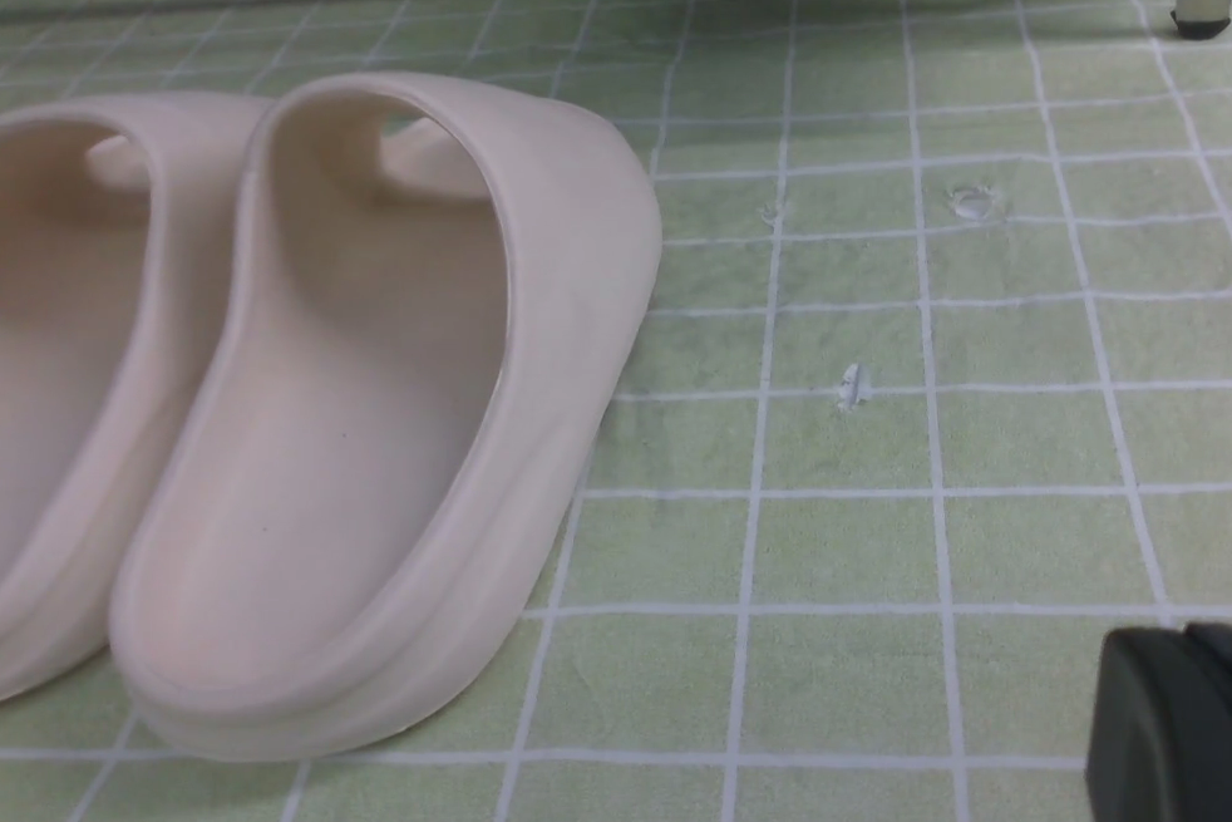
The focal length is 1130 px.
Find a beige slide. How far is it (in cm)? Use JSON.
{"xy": [446, 257], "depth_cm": 37.2}
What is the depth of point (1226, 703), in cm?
9.8
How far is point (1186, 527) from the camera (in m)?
0.282
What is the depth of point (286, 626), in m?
0.274
